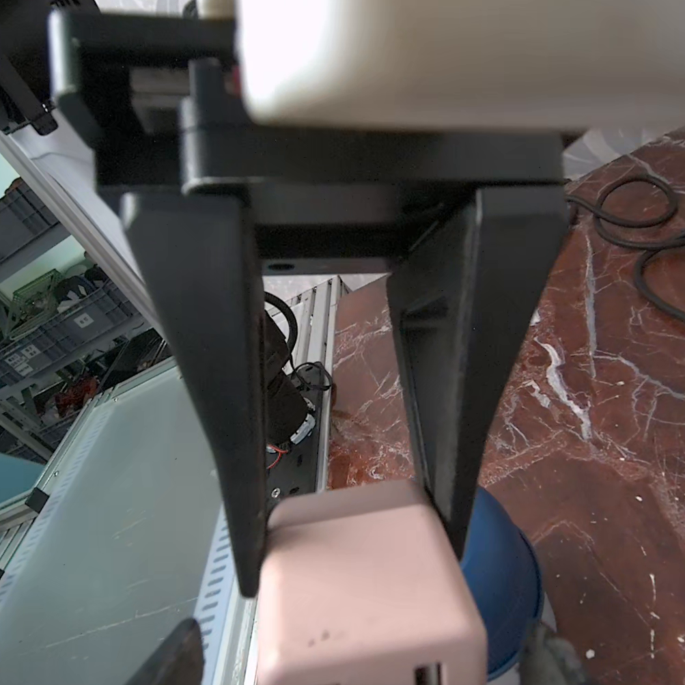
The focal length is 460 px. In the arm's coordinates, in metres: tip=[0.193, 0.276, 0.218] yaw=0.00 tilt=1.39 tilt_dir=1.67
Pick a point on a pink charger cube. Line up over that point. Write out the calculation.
Pink charger cube: pixel (355, 601)
Spot straight below the gripper: (360, 638)
Gap right in the image ≈ 0.006 m
Gap up in the image ≈ -0.001 m
Image right, in the arm's axes = (cos(yaw), sin(yaw)) = (cos(0.00), sin(0.00)) = (1.000, 0.000)
Image up, in the arm's axes = (-sin(yaw), cos(yaw)) = (0.000, 1.000)
Move = gap right × image right + gap up × image up = 0.006 × (1.000, 0.000) + (-0.001) × (0.000, 1.000) = (0.006, -0.001) m
New position = tip + move = (0.193, 0.276) + (0.006, -0.001) = (0.199, 0.275) m
Distance to move = √(0.006² + (-0.001)²) = 0.006 m
Already lined up (within 0.02 m)? 0.006 < 0.02, so yes
